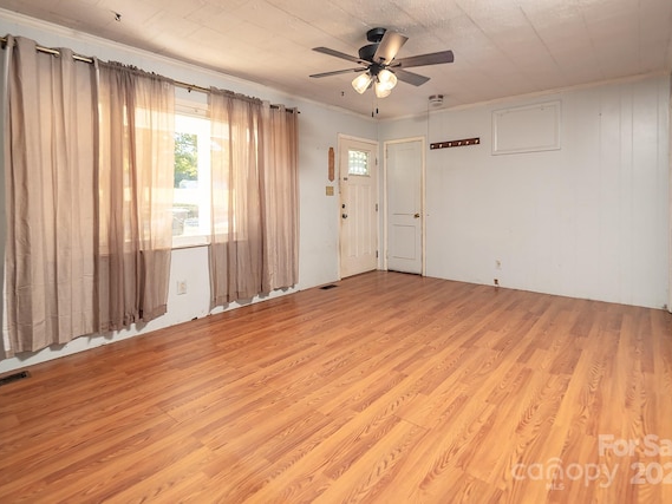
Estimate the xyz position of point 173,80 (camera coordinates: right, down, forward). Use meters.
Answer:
(-1.58, -1.66, 3.64)

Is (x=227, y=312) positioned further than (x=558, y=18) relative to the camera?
Yes

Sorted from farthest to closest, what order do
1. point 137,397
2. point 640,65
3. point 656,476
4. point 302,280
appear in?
point 302,280 > point 640,65 > point 137,397 > point 656,476

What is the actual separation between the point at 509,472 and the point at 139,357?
9.05ft

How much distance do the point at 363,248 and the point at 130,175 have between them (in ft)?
12.4

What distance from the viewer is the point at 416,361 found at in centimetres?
287

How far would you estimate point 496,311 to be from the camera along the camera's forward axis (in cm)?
415

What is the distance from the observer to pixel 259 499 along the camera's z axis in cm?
156

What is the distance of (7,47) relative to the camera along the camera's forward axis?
2692 mm

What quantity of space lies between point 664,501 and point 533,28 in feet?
10.5

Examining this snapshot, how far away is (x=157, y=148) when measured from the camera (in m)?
3.51

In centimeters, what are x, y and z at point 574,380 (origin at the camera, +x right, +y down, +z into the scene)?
(162, 87, 251)

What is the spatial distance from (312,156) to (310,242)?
47.8 inches

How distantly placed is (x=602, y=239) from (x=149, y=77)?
5.21 metres

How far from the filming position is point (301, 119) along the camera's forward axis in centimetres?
509

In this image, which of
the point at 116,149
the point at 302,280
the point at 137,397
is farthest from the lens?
the point at 302,280

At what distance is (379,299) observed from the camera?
4.74 m

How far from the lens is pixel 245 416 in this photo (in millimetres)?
2190

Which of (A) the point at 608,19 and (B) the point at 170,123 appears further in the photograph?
(B) the point at 170,123

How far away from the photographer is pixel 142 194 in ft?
11.3

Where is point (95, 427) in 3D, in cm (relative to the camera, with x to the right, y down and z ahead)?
(-134, 98, 210)

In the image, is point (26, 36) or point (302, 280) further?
point (302, 280)

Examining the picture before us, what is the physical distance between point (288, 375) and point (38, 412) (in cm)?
151
